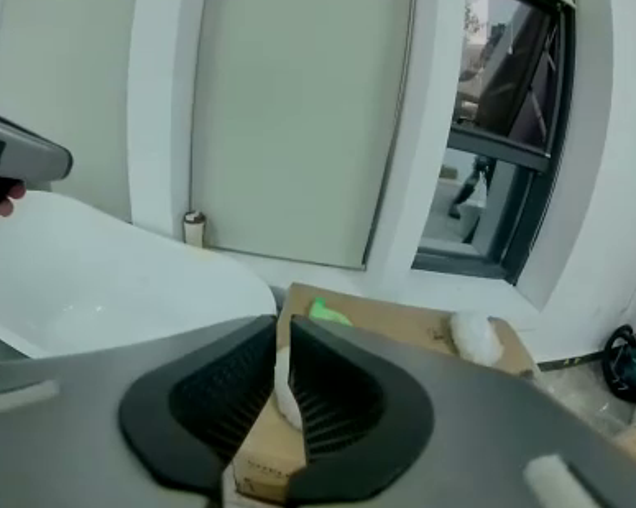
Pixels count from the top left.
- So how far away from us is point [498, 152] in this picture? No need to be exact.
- 95 cm
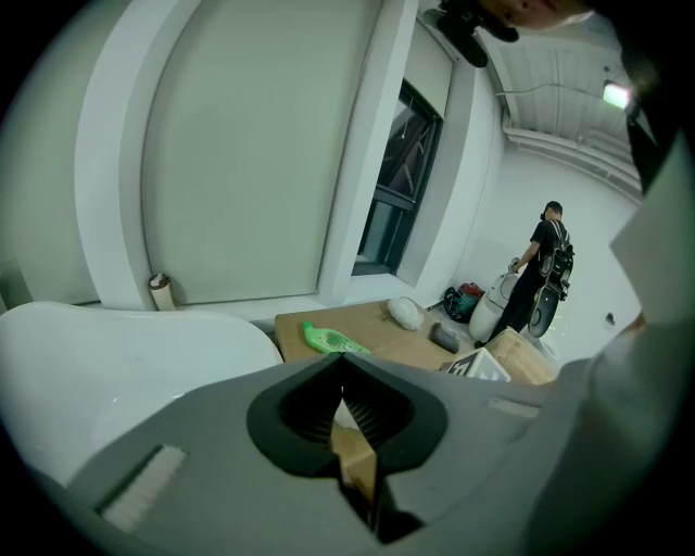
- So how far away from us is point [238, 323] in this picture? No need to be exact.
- 52 cm
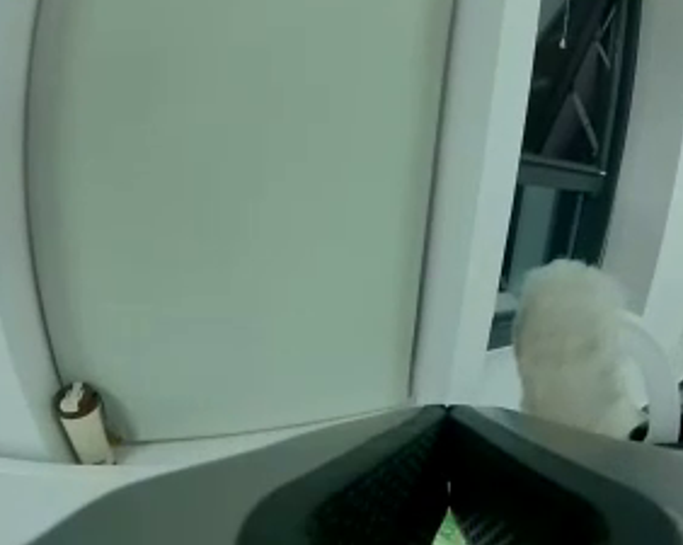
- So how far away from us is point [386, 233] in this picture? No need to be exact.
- 81 cm
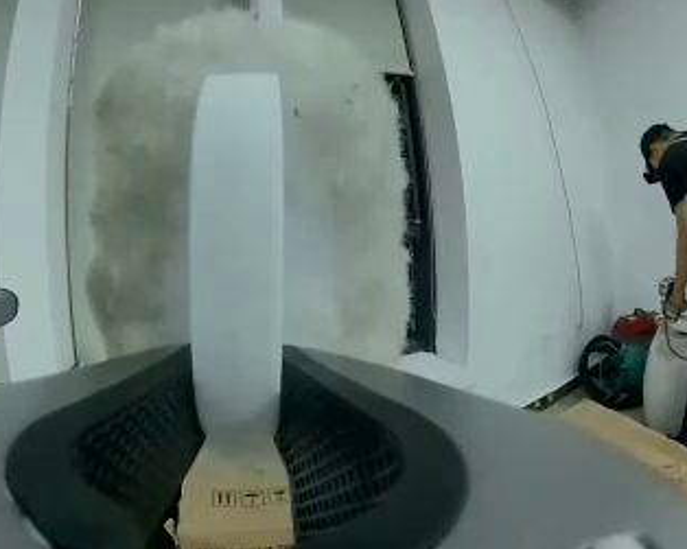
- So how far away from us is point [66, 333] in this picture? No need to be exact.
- 100 cm
